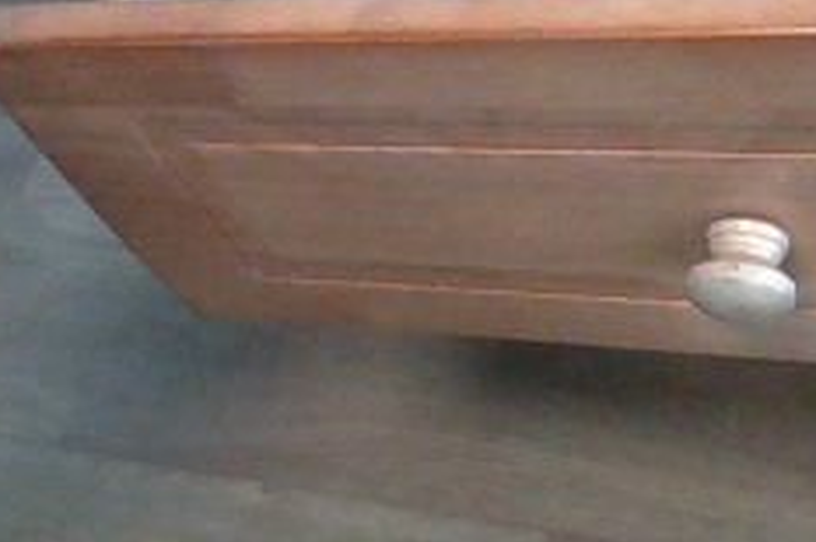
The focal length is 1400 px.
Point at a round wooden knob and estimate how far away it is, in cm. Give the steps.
Location: (733, 284)
Opposite edges: (742, 218), (742, 323)
Size in pixels = 323 - 218 = 105 px
Real size ~ 2.4 cm
Distance from the camera = focal length * real size / size in pixels = 1400 * 2.4 / 105 = 32.0 cm
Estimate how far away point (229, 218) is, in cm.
38.9
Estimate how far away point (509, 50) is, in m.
0.287
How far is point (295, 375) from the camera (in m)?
0.755
